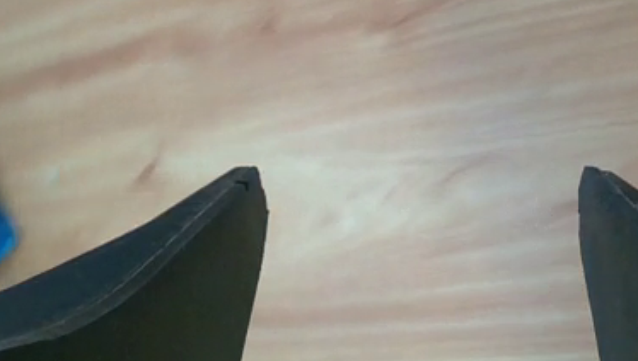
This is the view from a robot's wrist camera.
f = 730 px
I want to know how far pixel (19,317) is from the camera. (in cm) No need to be exact. Answer in a sentence.

That's 8 cm.

Distance between pixel (147,184) and pixel (425,225) please
(in cm) No need to be exact. Tell me briefly.

16 cm

Which is further off, pixel (96,218) or pixel (425,225)? Answer in a sentence.

Pixel (96,218) sits farther back.

What's the distance from my viewpoint to pixel (147,184)? (in cm) No need to be exact. Answer in a sentence.

The camera is 39 cm from pixel (147,184).

Tell me the distance from the viewpoint to pixel (454,353). (in cm) No need to be exact. Tell me briefly.

About 32 cm.

Give me the depth of pixel (65,9). (in cm) No need to be exact. Answer in a sentence.

It's 40 cm away.

